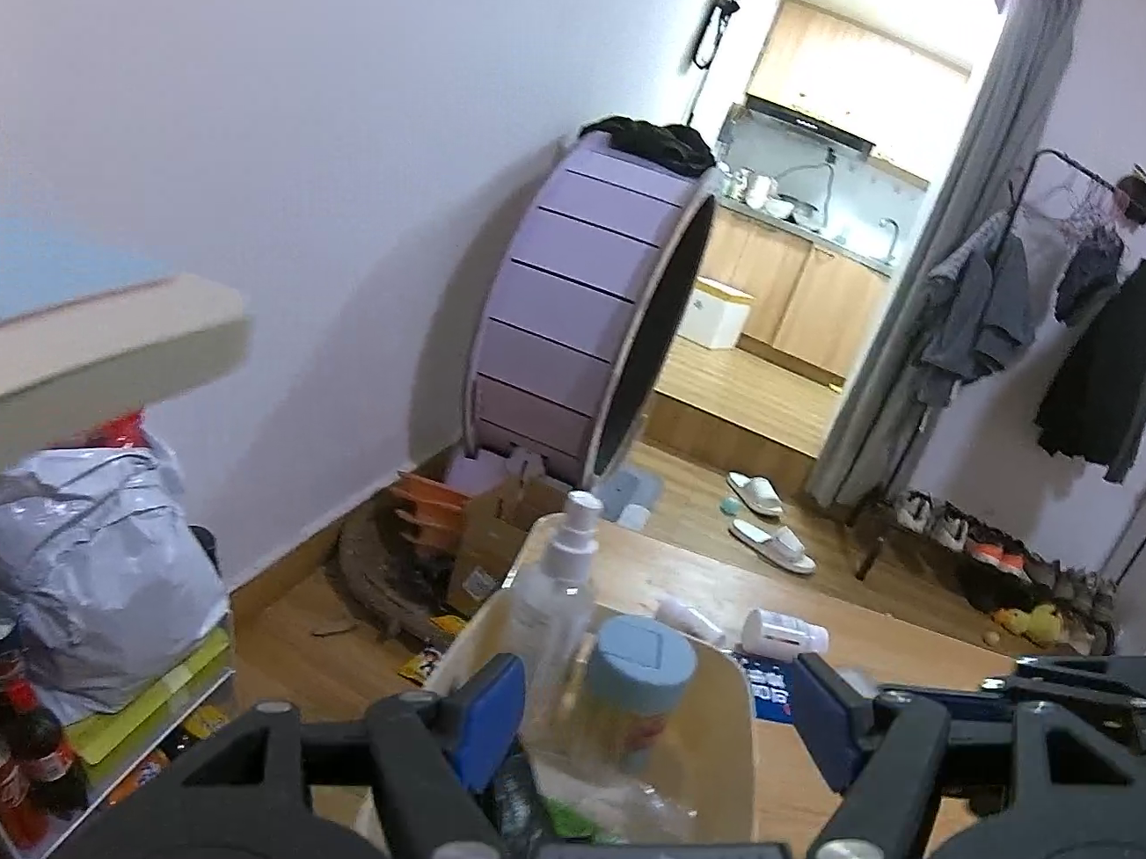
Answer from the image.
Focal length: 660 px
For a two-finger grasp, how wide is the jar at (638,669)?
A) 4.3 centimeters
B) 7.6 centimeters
A
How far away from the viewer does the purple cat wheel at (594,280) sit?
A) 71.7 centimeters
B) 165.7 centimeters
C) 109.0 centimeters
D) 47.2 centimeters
C
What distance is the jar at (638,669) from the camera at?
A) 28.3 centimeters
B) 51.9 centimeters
A
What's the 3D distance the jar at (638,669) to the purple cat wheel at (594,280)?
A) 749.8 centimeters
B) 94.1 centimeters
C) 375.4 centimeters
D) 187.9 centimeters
B
